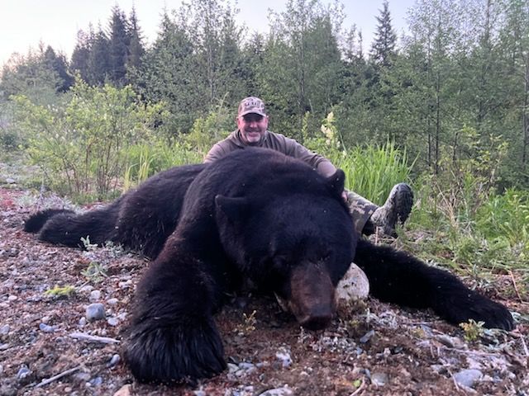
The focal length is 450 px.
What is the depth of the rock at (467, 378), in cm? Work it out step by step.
Endpoints: (452, 377), (483, 376)
True span ≈ 8.5 cm
Span in pixels = sqrt((483 - 452)^2 + (377 - 376)^2) = 31 px
Depth = focal length * true span / span in pixels = 450 * 8.5 / 31 = 123.4 cm
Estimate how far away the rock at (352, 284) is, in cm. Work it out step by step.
Endpoints: (353, 263), (353, 304)
True span ≈ 16.3 cm
Span in pixels = 304 - 263 = 41 px
Depth = focal length * true span / span in pixels = 450 * 16.3 / 41 = 178.9 cm
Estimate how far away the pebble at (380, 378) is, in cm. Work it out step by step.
Endpoints: (370, 379), (388, 379)
True span ≈ 4.8 cm
Span in pixels = 388 - 370 = 18 px
Depth = focal length * true span / span in pixels = 450 * 4.8 / 18 = 120.0 cm
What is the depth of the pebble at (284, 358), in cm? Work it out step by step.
Endpoints: (277, 350), (290, 364)
True span ≈ 5.9 cm
Span in pixels = sqrt((290 - 277)^2 + (364 - 350)^2) = 19 px
Depth = focal length * true span / span in pixels = 450 * 5.9 / 19 = 139.7 cm
